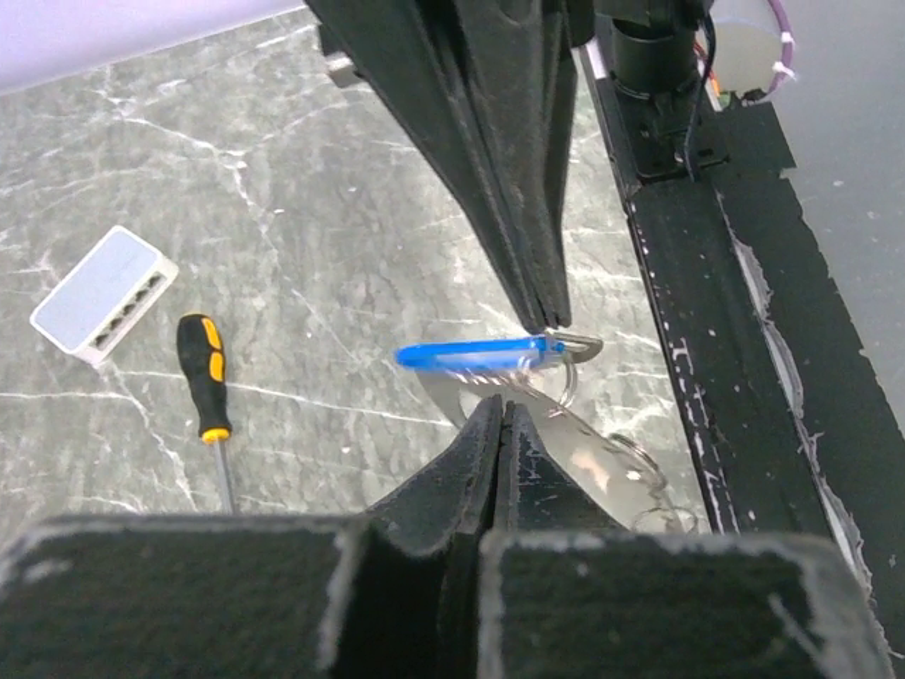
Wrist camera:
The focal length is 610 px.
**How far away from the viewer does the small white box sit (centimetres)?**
49.0

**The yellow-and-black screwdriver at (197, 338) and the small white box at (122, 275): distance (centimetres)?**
10.9

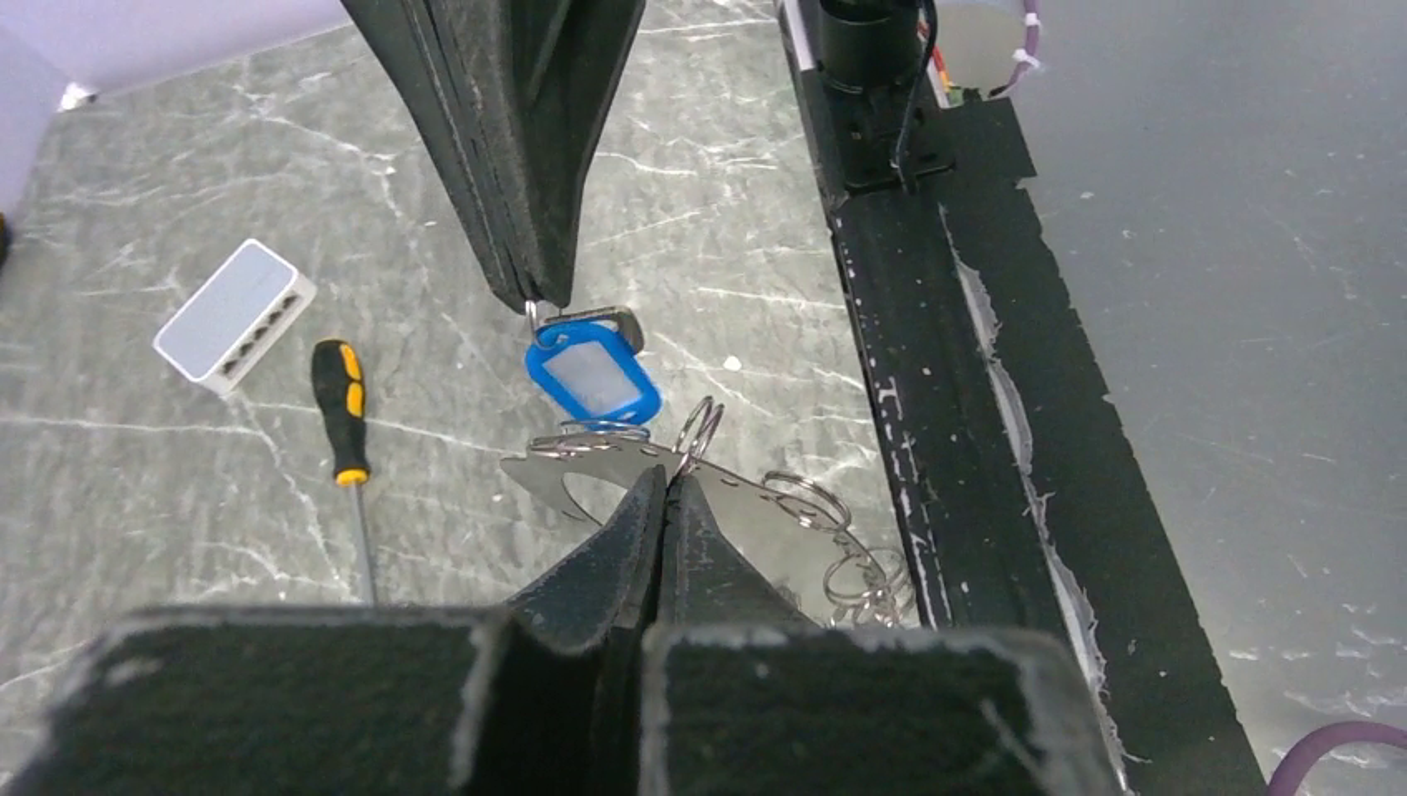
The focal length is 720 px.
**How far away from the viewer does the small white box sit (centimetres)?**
50.5

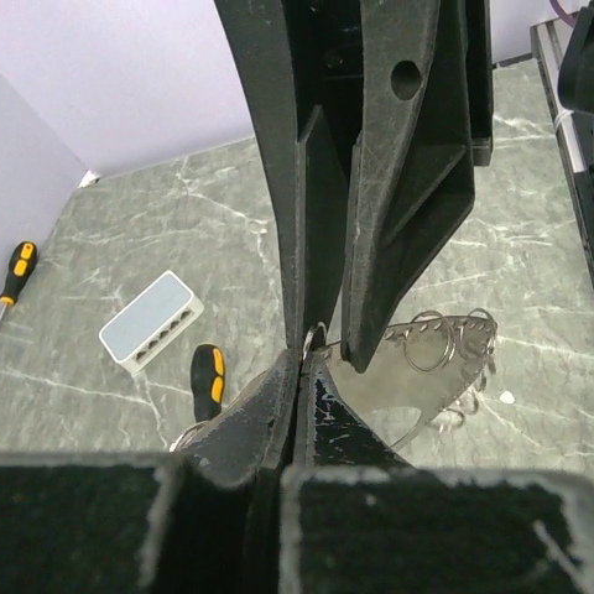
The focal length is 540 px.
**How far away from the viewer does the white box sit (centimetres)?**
55.7

